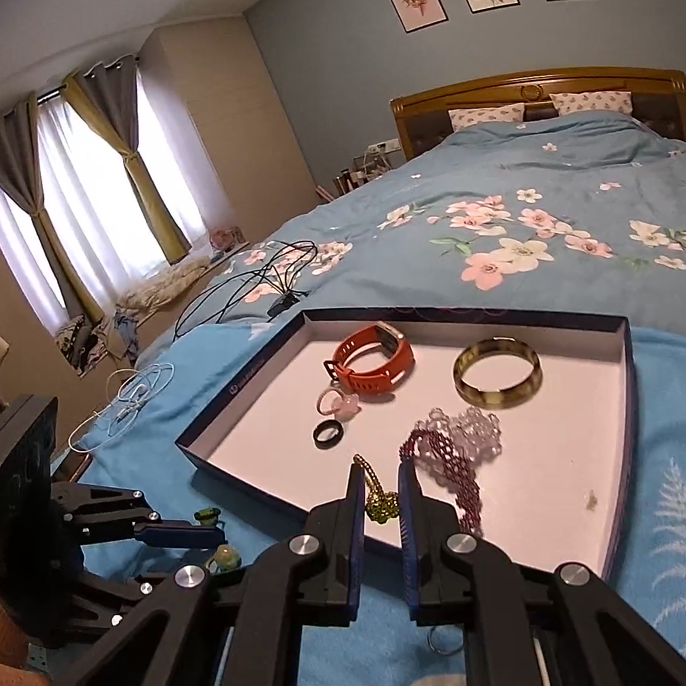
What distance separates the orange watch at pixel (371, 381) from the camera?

27.0 centimeters.

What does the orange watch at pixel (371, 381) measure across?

6.0 centimeters.

